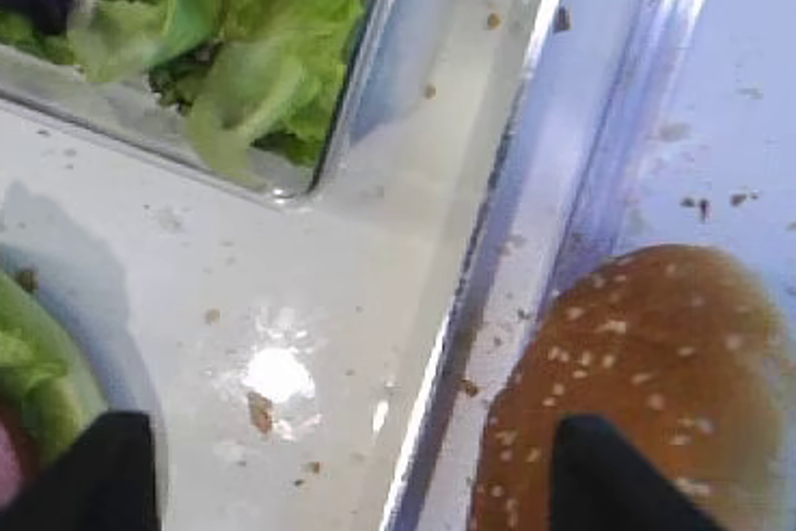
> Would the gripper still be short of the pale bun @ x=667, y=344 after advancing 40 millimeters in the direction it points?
Yes.
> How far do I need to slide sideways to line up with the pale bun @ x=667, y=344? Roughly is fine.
Right: 54 millimeters.
